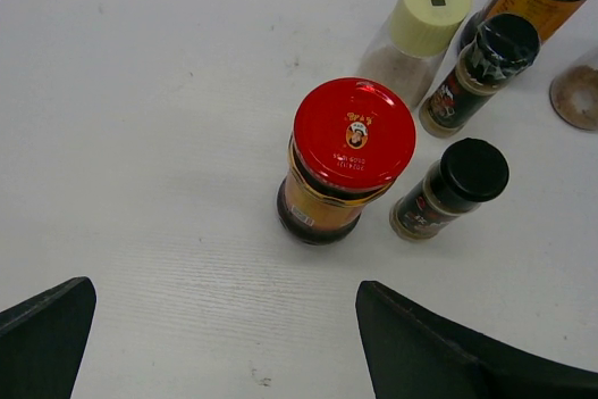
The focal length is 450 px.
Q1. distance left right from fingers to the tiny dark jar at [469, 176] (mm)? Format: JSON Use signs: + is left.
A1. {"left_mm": -138}

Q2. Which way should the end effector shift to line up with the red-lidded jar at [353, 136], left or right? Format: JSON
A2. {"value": "right"}

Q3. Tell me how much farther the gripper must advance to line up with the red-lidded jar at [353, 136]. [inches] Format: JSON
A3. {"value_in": 4.1}

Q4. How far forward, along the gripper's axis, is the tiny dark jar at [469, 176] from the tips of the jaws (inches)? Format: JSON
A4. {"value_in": 4.3}

